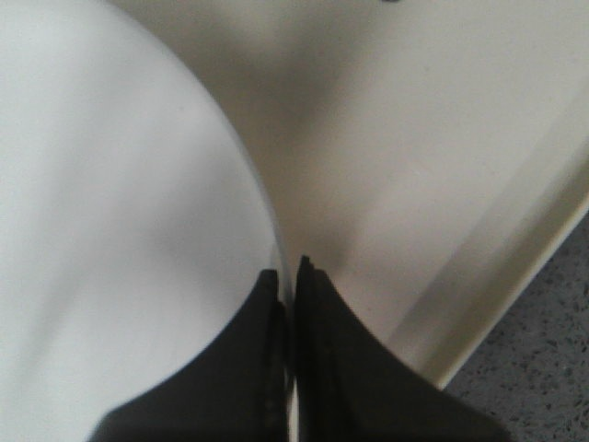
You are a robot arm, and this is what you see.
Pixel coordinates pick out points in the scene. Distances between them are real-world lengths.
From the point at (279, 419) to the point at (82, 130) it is 0.13 m.
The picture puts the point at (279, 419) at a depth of 0.07 m.
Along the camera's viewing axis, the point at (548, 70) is 0.14 m out.
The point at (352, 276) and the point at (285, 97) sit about 0.06 m from each other.
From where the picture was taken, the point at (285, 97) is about 0.15 m away.
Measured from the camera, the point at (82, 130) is 0.16 m away.
